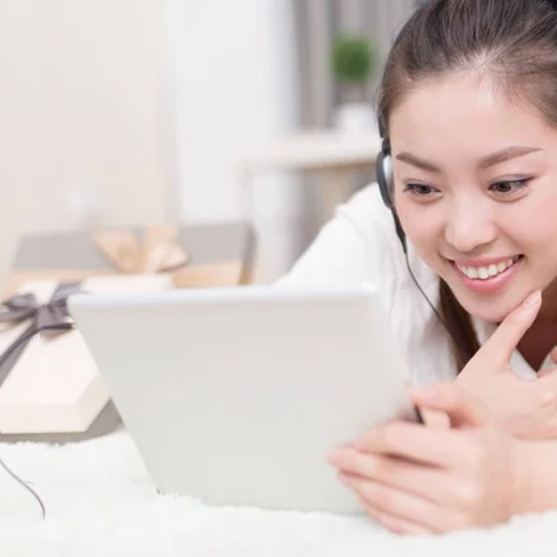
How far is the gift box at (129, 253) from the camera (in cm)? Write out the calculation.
Endpoints: (11, 266), (254, 251)
Actual span: about 35.0 cm
Apparent span = sqrt((254 - 11)^2 + (266 - 251)^2) = 243 px
Focal length: about 870 px
Depth = focal length * actual span / apparent span = 870 * 35.0 / 243 = 125.3 cm
